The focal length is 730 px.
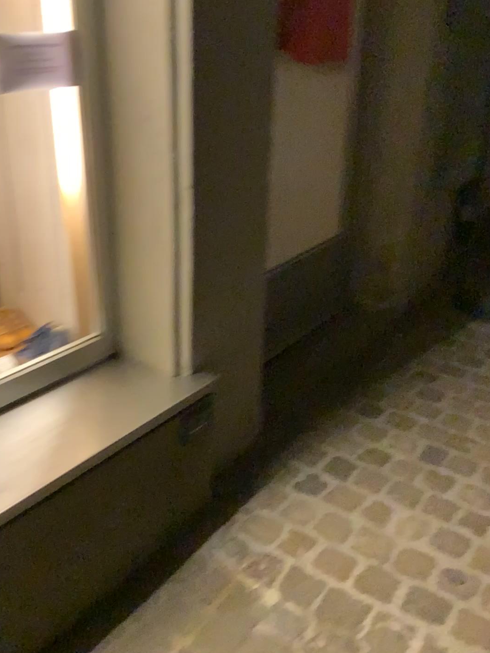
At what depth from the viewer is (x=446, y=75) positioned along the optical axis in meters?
2.78

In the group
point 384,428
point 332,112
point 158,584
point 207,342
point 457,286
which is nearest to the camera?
point 158,584

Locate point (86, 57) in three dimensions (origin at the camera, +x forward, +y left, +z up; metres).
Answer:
(1.64, 0.36, 0.61)

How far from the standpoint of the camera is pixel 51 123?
1.91 meters

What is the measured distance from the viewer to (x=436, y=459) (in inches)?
86.8

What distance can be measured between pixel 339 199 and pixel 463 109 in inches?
23.5

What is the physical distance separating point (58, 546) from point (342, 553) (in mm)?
714

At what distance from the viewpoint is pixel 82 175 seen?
5.95ft

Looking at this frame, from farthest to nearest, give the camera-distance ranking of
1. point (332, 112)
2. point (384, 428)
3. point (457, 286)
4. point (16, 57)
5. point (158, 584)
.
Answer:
point (457, 286) > point (332, 112) > point (384, 428) > point (158, 584) > point (16, 57)

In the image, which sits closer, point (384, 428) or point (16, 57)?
point (16, 57)

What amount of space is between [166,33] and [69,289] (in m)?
0.75

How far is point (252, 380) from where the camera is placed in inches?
84.7

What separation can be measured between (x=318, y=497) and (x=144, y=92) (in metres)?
1.17

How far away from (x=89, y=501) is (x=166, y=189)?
71 centimetres

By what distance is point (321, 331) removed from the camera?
298cm

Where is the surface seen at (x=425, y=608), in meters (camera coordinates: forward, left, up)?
(1.71, -0.42, -0.65)

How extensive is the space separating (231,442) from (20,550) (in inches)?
32.1

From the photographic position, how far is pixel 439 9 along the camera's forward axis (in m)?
2.67

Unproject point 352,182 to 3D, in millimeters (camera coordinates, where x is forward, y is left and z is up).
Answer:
(3018, -449, 597)

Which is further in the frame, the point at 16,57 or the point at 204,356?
the point at 204,356

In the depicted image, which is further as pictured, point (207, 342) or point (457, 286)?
point (457, 286)

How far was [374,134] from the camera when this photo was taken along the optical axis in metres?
2.84

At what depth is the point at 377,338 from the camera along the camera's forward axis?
2.94 meters
